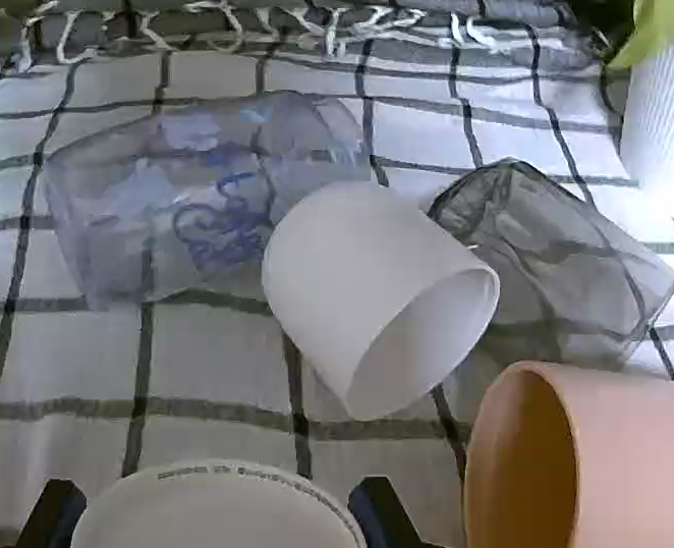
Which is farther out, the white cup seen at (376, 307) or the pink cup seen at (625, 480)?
The white cup
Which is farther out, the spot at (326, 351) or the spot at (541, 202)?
The spot at (541, 202)
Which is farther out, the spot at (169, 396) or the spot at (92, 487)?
The spot at (169, 396)
